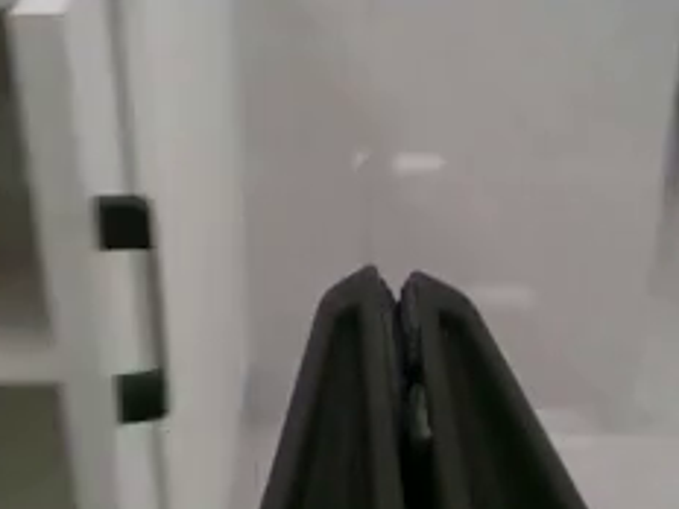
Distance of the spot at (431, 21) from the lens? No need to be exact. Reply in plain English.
Roughly 1.3 metres.

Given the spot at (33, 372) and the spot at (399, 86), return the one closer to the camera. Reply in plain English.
The spot at (33, 372) sits closer.

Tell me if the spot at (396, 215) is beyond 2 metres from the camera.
no

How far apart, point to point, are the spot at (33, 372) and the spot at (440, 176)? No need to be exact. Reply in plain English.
Best guess: 0.7 metres.

